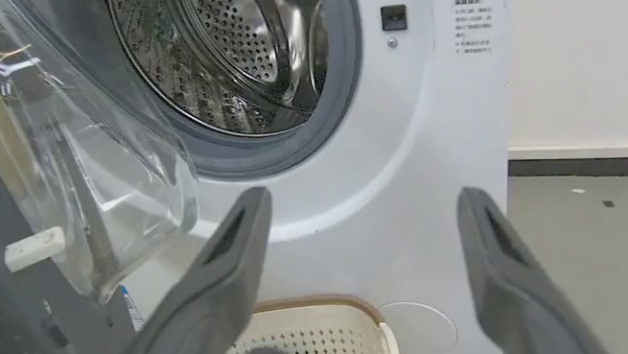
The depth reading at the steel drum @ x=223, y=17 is 872 mm.
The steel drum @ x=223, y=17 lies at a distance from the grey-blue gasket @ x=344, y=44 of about 507 mm.
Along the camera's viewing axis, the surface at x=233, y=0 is 848 mm out.
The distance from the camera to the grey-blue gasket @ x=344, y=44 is 434 mm.
